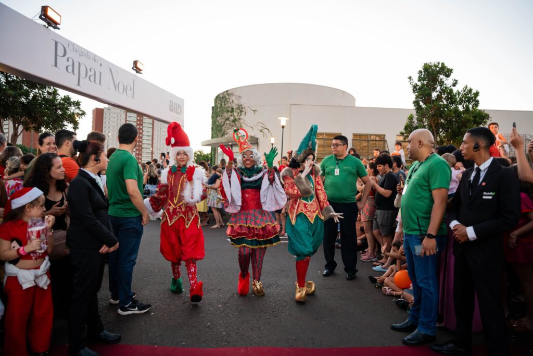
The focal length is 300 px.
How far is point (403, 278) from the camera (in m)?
4.258
